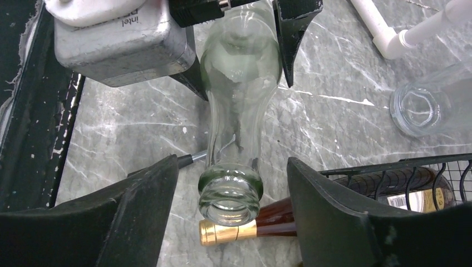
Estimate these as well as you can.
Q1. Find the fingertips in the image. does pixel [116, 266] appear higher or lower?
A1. Lower.

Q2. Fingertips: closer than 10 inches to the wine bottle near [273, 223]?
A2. Yes.

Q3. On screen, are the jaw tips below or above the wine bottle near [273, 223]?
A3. Above.

